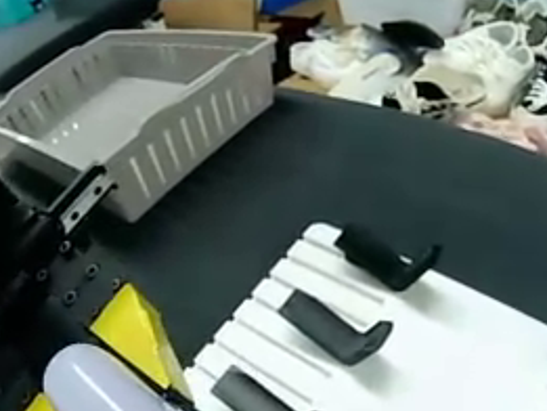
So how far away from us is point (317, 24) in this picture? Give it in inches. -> 75.5
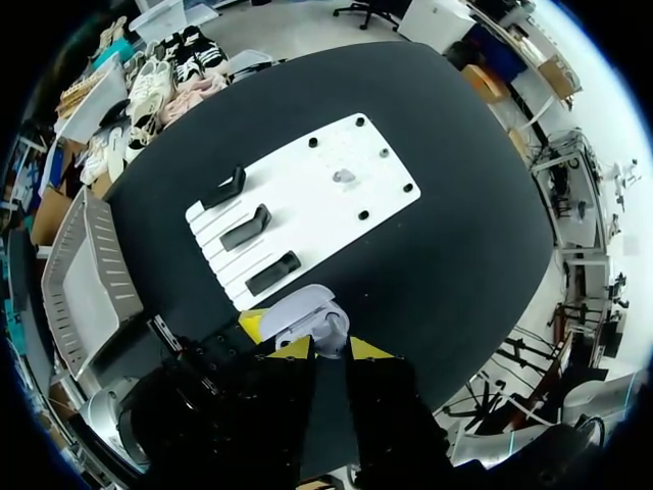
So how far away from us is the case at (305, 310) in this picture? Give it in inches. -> 4.3
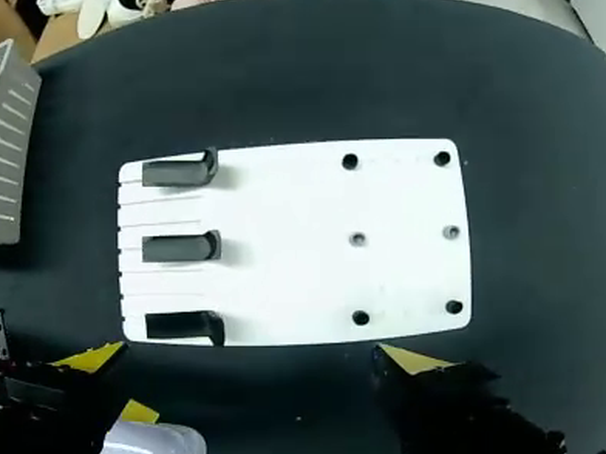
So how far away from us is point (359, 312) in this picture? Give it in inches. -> 9.5
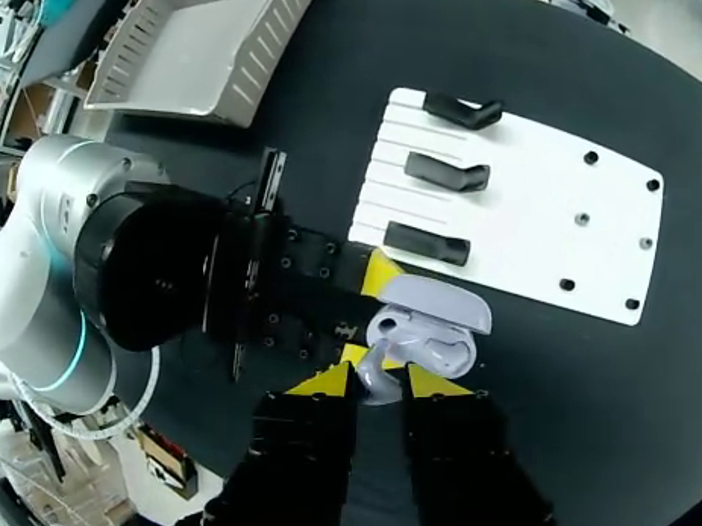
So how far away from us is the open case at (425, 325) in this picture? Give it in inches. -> 5.3
